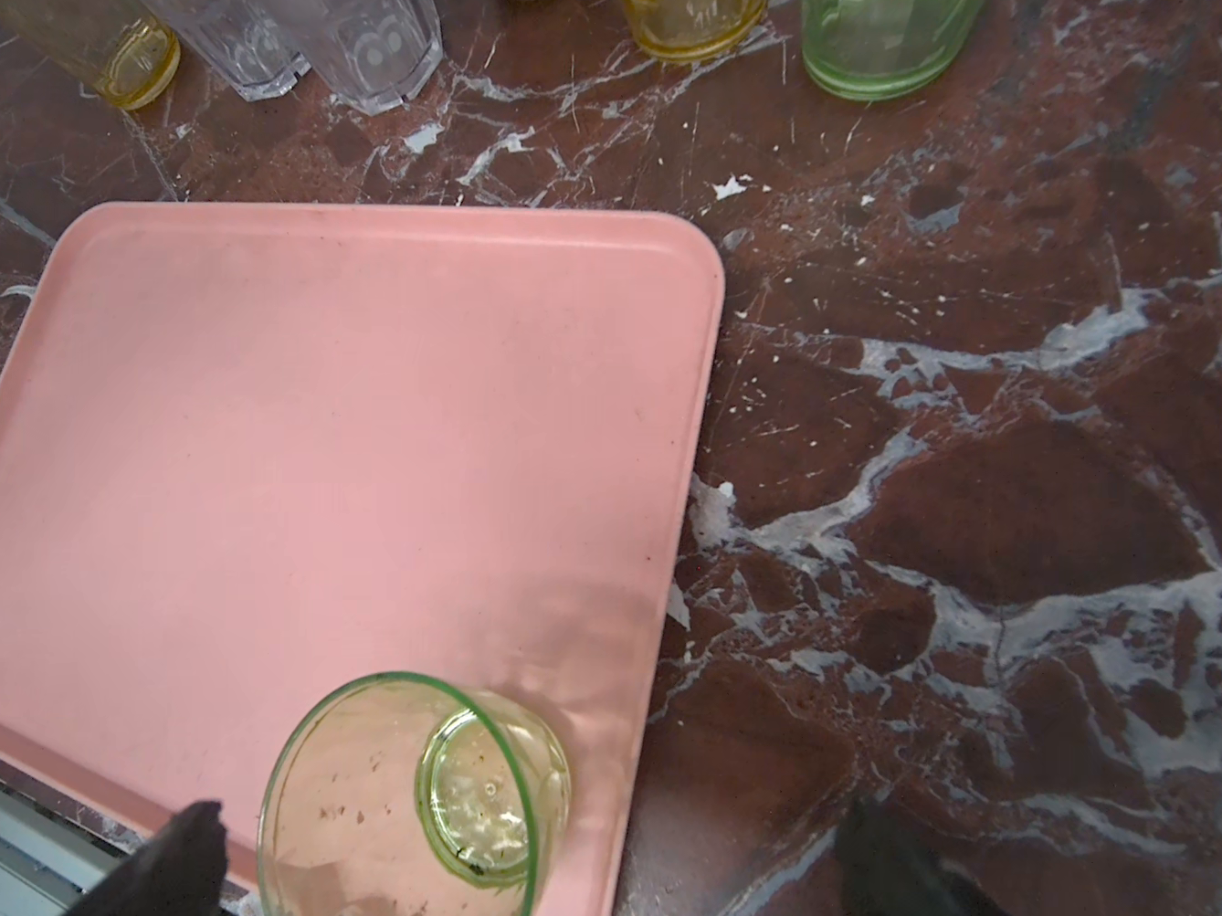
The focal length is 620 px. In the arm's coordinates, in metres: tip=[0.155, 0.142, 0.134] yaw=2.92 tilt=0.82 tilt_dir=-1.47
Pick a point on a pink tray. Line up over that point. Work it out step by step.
Pink tray: pixel (331, 455)
Spot straight below the gripper: (634, 753)
Error right in the image ≈ -0.130 m
Error up in the image ≈ 0.113 m
Image right, in the arm's axes = (cos(yaw), sin(yaw)) = (cos(2.92), sin(2.92)) = (-0.976, 0.220)
Image up, in the arm's axes = (-sin(yaw), cos(yaw)) = (-0.220, -0.976)
Move = error right × image right + error up × image up = -0.130 × (-0.976, 0.220) + 0.113 × (-0.220, -0.976) = (0.102, -0.139) m
Goal = tip + move = (0.155, 0.142) + (0.102, -0.139) = (0.257, 0.003) m
Length of the move = √(0.102² + (-0.139)²) = 0.172 m
Already lined up (within 0.02 m)? 0.172 ≥ 0.02, so no
